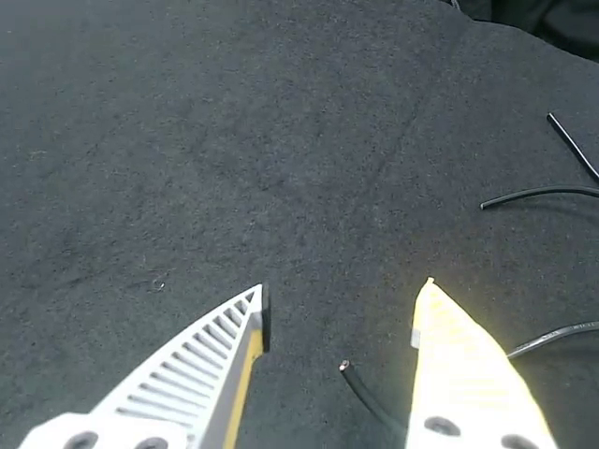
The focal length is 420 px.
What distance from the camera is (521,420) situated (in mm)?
76

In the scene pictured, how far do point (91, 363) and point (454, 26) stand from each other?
376 millimetres

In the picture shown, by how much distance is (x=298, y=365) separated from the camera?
21.4cm

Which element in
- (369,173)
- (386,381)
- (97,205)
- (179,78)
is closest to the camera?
(386,381)

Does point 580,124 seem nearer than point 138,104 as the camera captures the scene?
No

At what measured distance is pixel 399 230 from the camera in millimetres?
260

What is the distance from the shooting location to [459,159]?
0.964ft

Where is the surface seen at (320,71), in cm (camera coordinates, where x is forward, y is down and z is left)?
(32.7, -11.4, -2.4)

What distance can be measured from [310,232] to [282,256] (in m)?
0.024

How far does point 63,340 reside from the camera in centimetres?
21.1

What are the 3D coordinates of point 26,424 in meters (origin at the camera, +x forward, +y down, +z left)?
(0.191, 0.092, 0.118)

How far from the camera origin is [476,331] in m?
0.104

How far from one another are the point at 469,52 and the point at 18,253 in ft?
1.173

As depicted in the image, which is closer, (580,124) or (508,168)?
(508,168)

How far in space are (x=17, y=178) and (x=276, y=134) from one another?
162 mm

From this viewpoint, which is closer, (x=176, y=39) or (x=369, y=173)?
(x=369, y=173)

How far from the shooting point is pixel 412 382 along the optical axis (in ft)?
0.705

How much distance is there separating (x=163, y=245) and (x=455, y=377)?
18.7cm

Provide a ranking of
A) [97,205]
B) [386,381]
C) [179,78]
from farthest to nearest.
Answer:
[179,78]
[97,205]
[386,381]

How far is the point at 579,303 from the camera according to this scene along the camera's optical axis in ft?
0.804

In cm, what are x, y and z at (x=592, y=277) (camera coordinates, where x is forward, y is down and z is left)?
(25.5, 3.4, -18.2)

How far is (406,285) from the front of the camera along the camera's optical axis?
0.242 meters

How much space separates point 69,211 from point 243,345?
187 mm
